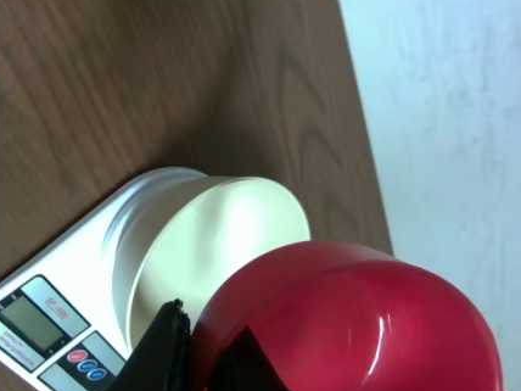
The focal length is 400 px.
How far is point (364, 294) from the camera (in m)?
0.102
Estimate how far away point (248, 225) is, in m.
0.344
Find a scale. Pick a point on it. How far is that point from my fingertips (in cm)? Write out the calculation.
Where the fingertips would meet: pixel (199, 328), depth ≈ 9.5 cm
Scale: pixel (50, 320), depth ≈ 29.5 cm
Ahead = object depth - fingertip depth = 29.5 - 9.5 = 20.0 cm
Right of the fingertips ≈ -11.4 cm
Down from the fingertips ≈ 6.6 cm
Straight-line distance = sqrt(ahead^2 + right^2 + down^2) = sqrt(20.0^2 + (-11.4)^2 + 6.6^2) = 23.9 cm
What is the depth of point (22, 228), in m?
0.285
